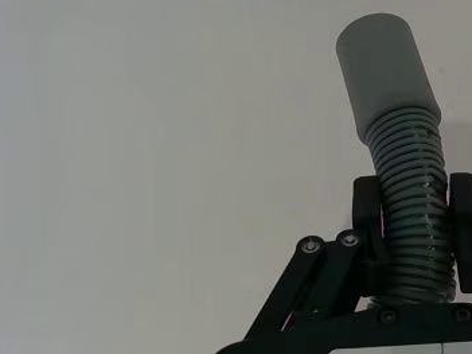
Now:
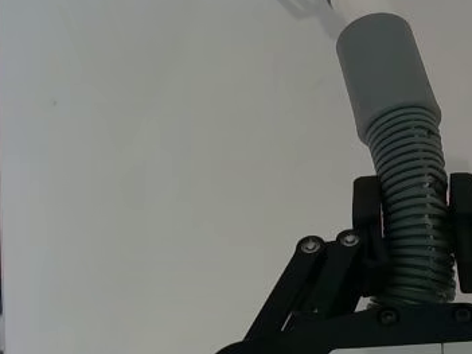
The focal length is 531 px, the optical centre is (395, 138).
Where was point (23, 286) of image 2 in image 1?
out of view
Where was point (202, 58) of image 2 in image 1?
out of view
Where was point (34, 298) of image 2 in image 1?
out of view
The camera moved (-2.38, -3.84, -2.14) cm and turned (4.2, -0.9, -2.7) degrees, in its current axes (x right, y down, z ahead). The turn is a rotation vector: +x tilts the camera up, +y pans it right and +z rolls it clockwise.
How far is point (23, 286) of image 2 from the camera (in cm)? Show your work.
Match in image 1: out of view, so can't triangulate
Estimated depth ≈ 26.3 cm
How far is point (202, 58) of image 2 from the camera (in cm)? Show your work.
Match in image 1: out of view, so can't triangulate
Estimated depth ≈ 34.9 cm
